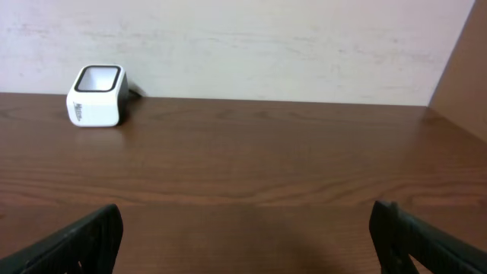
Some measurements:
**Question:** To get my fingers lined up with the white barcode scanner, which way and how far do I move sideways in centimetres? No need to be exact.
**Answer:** 26 cm left.

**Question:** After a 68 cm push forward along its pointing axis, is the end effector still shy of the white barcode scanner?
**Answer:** No.

